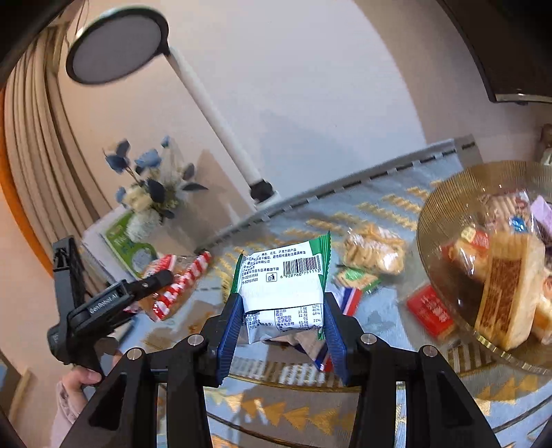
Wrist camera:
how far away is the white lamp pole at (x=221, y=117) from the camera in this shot I'd estimate 10.3 inches.
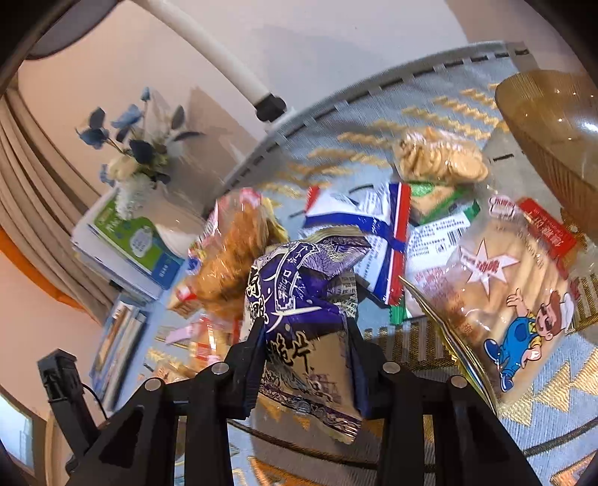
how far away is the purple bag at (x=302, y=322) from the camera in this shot I'd estimate 3.7 inches.
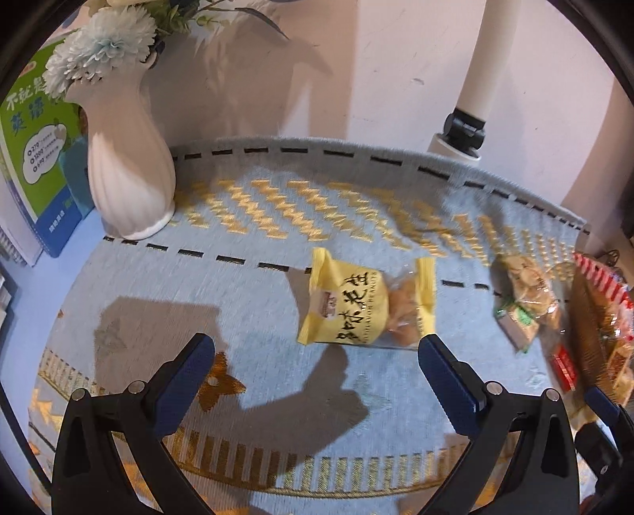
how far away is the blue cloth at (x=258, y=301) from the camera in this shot I'd estimate 7.1 inches.
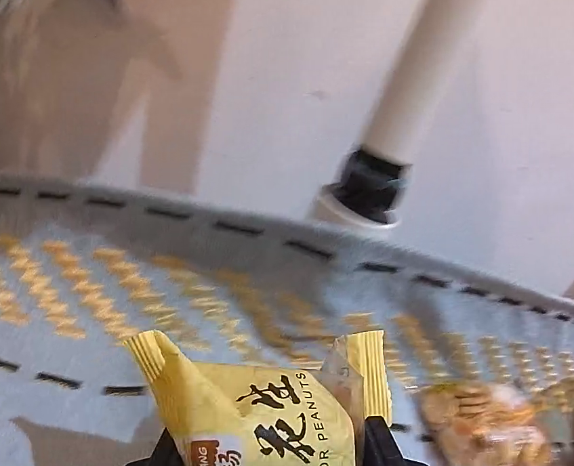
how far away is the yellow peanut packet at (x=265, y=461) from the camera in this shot I'd estimate 3.2 inches.
